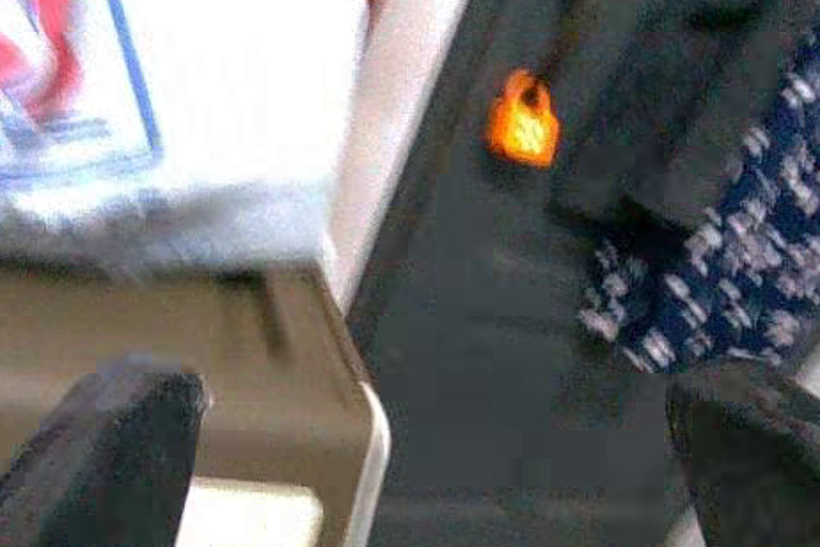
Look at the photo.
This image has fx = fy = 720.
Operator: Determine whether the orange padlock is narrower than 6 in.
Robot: Yes
